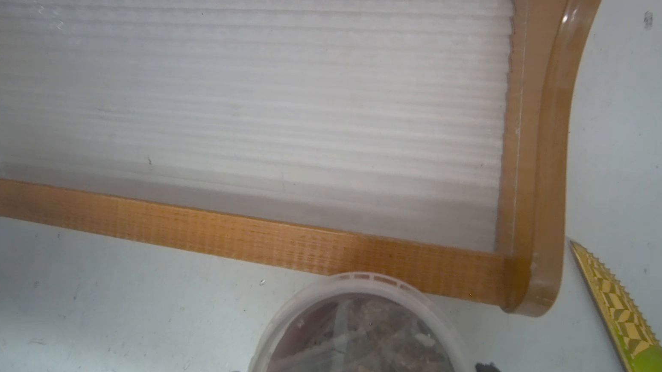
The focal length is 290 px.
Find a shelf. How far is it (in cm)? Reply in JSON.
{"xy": [223, 233], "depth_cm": 15.0}
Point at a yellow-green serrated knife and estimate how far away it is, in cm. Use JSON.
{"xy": [643, 357], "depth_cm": 13.2}
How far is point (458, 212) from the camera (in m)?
0.152
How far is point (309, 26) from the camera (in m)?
0.182
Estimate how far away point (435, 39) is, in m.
0.171
